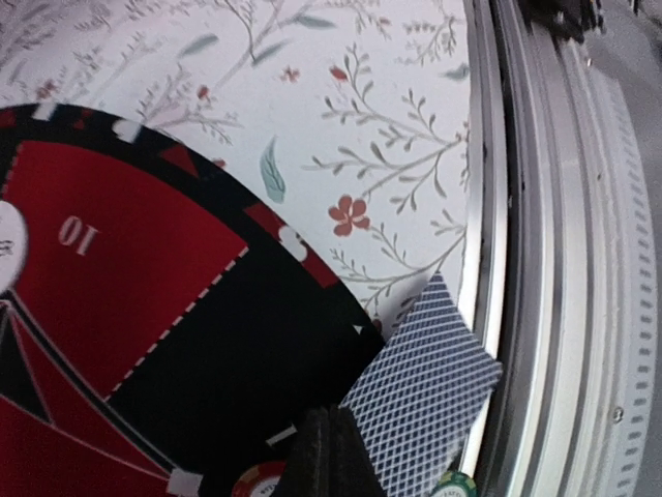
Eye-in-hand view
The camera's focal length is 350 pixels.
closer one (the point at [232, 374], the point at [299, 222])	point at [232, 374]
the point at [41, 189] depth (cm)	13
the point at [87, 307]-to-point at [494, 27] depth gap (cm)	10
the point at [429, 318] distance to camera (cm)	13
the point at [429, 318] to the point at [87, 307] straight line (cm)	14
